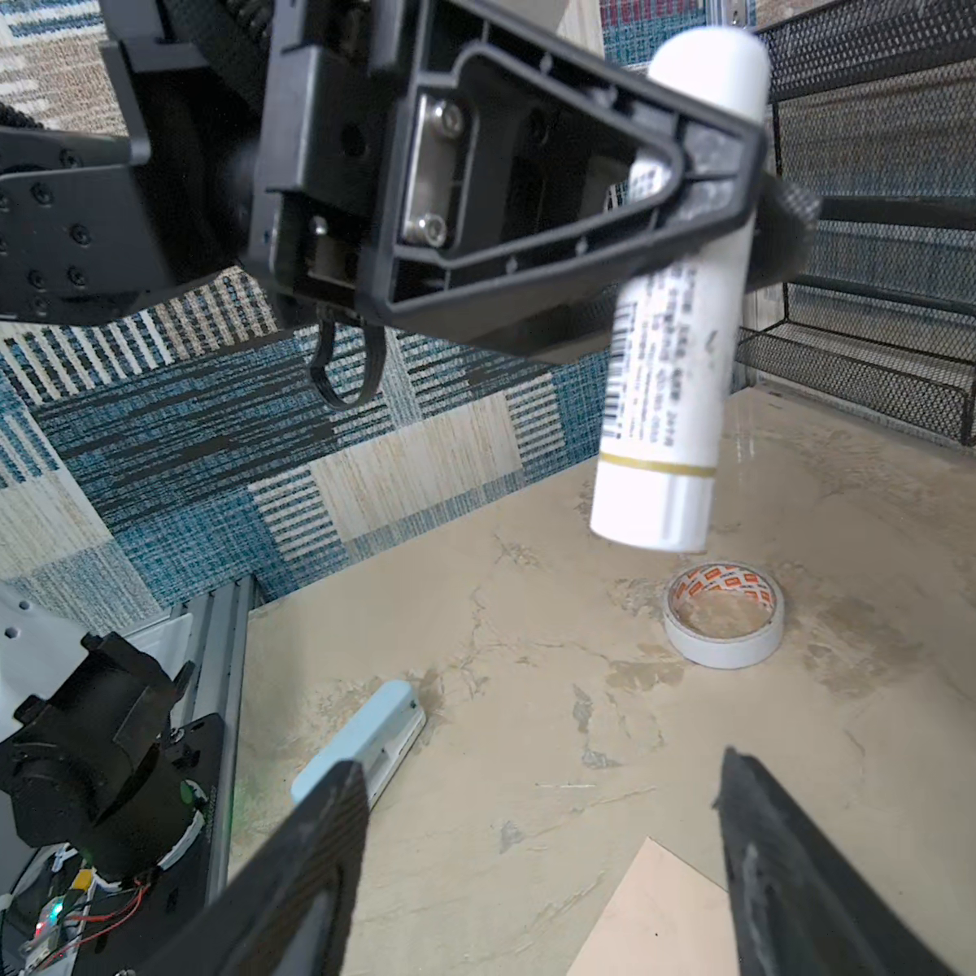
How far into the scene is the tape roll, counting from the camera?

approximately 398 mm

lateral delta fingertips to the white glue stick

26 mm to the right

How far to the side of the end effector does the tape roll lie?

129 mm to the right

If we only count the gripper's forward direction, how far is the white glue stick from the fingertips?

approximately 43 mm

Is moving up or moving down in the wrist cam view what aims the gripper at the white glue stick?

up

